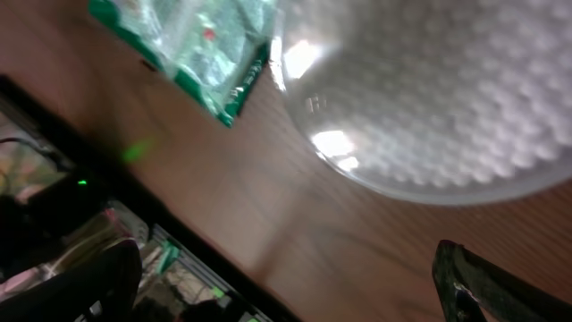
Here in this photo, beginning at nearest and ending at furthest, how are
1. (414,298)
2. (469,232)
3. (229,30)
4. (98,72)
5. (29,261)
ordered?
1. (229,30)
2. (469,232)
3. (414,298)
4. (98,72)
5. (29,261)

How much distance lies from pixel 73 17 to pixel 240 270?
31.3 cm

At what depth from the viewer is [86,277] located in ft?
0.238

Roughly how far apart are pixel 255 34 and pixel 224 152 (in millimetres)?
125

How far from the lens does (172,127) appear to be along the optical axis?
270 mm

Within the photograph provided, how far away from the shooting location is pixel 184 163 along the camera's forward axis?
292mm

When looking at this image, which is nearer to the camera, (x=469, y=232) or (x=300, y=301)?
(x=469, y=232)

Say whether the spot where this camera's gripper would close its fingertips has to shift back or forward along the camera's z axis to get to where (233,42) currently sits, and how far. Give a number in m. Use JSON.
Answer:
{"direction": "forward", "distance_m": 0.057}

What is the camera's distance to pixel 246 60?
0.521 feet

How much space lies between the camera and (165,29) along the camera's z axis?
0.157 metres

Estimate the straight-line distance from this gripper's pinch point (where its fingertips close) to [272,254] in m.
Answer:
0.218

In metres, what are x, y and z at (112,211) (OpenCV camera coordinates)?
(-0.226, 0.069, 0.380)

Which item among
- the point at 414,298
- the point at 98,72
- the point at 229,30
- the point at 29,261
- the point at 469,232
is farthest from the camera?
the point at 29,261

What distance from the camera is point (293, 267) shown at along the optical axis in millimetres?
297

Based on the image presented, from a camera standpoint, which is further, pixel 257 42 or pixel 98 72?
pixel 98 72

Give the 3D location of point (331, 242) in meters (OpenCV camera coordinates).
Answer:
(0.041, 0.071, 0.246)

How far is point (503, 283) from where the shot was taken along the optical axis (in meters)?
0.065

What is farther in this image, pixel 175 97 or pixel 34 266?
pixel 34 266

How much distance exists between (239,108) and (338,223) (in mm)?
117

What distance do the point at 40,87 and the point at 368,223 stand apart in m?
0.419

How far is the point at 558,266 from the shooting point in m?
0.160

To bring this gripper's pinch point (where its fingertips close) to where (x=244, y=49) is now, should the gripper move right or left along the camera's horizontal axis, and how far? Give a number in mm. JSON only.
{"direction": "left", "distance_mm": 20}

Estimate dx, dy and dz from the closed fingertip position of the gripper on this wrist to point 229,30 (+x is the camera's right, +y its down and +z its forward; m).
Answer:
(-0.028, -0.101, 0.055)

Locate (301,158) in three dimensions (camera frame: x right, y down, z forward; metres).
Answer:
(0.013, -0.001, 0.211)

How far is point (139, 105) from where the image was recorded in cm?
27.6

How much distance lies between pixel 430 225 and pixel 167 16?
0.200 meters

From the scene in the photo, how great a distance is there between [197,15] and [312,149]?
0.108 metres
